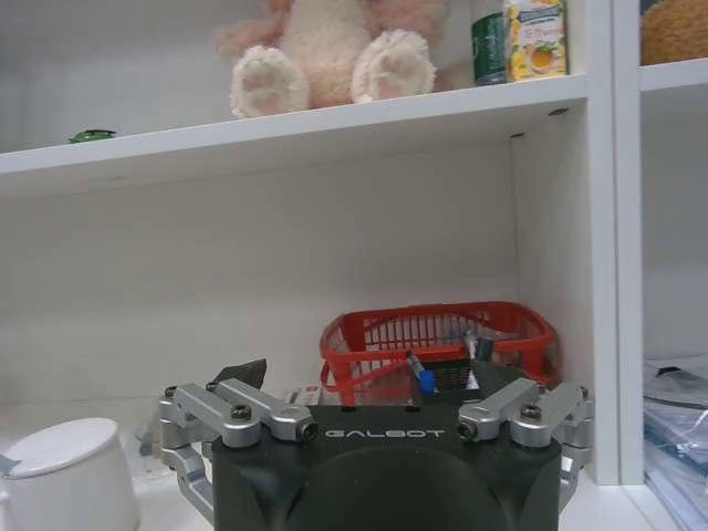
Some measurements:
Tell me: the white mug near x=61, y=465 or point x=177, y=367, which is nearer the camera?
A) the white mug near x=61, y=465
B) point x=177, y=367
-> A) the white mug near x=61, y=465
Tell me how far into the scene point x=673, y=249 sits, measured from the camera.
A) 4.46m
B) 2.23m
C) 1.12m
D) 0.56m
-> D) 0.56m
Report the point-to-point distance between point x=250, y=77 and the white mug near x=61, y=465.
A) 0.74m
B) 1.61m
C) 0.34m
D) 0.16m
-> C) 0.34m
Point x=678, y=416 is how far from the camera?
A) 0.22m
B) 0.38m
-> B) 0.38m
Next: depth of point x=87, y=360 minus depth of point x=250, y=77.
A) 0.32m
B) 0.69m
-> A) 0.32m
